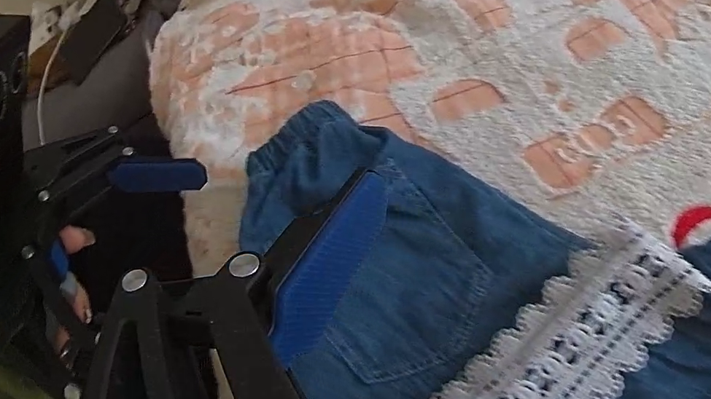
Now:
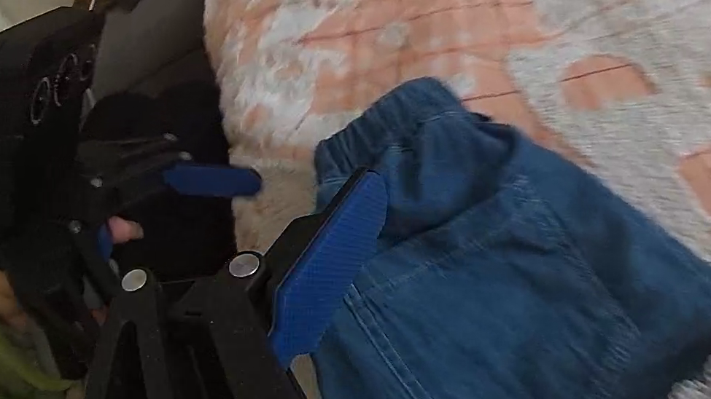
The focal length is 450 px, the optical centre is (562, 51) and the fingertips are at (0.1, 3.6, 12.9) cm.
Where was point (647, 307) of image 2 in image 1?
[496, 253]
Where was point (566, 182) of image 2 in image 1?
[427, 164]
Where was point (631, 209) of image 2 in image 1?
[479, 182]
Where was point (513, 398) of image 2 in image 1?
[401, 335]
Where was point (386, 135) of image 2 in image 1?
[295, 139]
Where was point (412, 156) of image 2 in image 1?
[313, 151]
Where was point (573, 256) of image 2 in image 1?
[436, 219]
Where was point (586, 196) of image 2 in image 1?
[442, 172]
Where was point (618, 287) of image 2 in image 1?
[472, 240]
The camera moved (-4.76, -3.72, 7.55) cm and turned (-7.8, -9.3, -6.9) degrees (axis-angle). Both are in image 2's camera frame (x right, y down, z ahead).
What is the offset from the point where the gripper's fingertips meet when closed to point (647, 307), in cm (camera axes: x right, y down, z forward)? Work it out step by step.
Same point in image 1: (496, 253)
Lens distortion: too large to triangulate
Estimated depth ~ 17.9 cm
Right of the camera ~ 3.9 cm
Down from the camera ~ 11.7 cm
Offset = (right, down, depth) - fingertips = (3.9, 11.7, 17.9) - (0.1, 3.6, 12.9) = (3.8, 8.1, 5.0) cm
Between the fingers? no
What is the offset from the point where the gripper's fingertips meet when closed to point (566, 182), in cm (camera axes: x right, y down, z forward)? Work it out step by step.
Same point in image 1: (427, 164)
Lens distortion: small
With the camera's turn undone = (427, 164) rotated by (7.8, 9.3, 6.9) degrees = (497, 86)
Shift in y = 86 - 182 = -96 px
Pixels from centre = 86 - 51 = 35 px
Depth = (focal length * move down - pixels from centre * move ahead) / shift = (450 * (-3.72) - 35 * 7.55) / (-96) = (-1674 - 264.25) / (-96) = -1938.25 / (-96) = 20.2 cm
Right of the camera ~ 0.2 cm
Down from the camera ~ 6.0 cm
Offset = (right, down, depth) - fingertips = (0.2, 6.0, 20.2) - (0.1, 3.6, 12.9) = (0.1, 2.4, 7.3) cm
Between the fingers? no
